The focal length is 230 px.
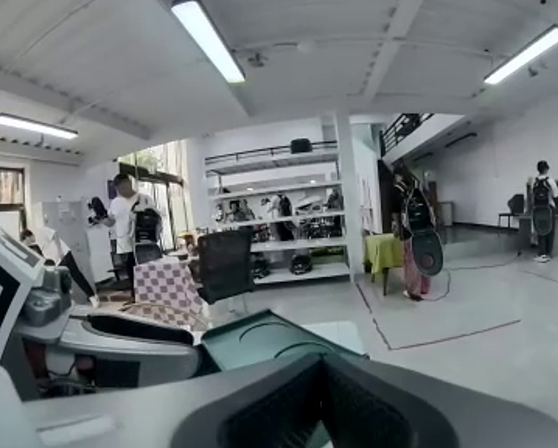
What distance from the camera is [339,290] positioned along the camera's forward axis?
9.925ft

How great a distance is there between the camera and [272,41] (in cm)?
233.9

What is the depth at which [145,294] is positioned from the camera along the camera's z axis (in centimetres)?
216.5

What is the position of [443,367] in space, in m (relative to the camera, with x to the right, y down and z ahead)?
(1.076, 0.967, 1.173)

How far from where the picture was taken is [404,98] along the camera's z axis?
3607mm

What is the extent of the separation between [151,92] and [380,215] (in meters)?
5.395

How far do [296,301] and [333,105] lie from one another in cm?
320.2

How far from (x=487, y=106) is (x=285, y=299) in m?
5.135

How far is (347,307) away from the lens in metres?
2.442

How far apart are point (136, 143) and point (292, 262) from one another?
3.862m

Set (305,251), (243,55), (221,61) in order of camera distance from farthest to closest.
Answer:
(305,251) > (243,55) > (221,61)

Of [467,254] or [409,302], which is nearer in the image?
[409,302]

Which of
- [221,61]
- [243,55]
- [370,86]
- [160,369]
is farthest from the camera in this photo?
[370,86]

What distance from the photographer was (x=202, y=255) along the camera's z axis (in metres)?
1.999

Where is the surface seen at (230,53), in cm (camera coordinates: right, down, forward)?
(-49.6, -158.7, 201.2)

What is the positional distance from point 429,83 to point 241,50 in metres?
2.865

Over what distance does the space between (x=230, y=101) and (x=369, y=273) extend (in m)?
3.592

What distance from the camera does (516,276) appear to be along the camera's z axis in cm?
218.2

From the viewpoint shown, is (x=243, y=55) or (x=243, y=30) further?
(x=243, y=55)

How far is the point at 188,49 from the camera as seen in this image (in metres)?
2.317

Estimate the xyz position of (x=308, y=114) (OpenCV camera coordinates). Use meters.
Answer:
(0.459, -1.874, 3.867)

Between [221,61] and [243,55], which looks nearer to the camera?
[221,61]

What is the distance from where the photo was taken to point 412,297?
7.552 feet
